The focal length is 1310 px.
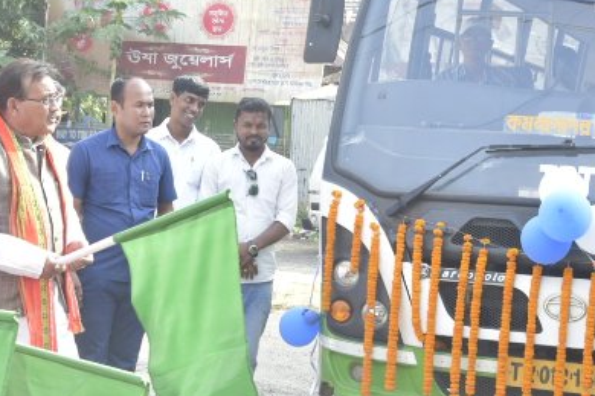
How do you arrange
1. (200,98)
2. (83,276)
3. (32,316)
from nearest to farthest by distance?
(32,316) → (83,276) → (200,98)

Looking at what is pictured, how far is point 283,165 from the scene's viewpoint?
6.82 m

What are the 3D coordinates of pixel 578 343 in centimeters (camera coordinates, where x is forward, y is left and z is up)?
(529, -113, -58)

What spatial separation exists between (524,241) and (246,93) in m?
15.5

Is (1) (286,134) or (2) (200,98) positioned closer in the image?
(2) (200,98)

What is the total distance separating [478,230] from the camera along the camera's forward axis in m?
5.48

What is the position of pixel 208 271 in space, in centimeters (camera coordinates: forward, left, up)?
(479, 33, -27)

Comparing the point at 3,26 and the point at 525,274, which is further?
the point at 3,26

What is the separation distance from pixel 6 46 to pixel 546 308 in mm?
16608

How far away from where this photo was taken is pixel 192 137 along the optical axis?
7.10 metres

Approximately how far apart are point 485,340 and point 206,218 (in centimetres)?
139

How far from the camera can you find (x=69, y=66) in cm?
2138

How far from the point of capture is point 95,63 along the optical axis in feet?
69.9

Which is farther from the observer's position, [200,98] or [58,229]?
[200,98]

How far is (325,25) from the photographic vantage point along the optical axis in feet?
20.9

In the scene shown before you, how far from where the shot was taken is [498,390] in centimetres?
539

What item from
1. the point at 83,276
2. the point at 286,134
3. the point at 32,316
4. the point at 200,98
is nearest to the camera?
the point at 32,316

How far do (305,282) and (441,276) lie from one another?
8.81 meters

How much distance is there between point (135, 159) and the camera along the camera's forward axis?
6020mm

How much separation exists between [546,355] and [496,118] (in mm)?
1047

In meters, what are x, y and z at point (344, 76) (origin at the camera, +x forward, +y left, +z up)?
(6.02, -0.21, 0.56)

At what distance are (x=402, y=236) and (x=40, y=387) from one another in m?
2.27

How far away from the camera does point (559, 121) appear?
220 inches
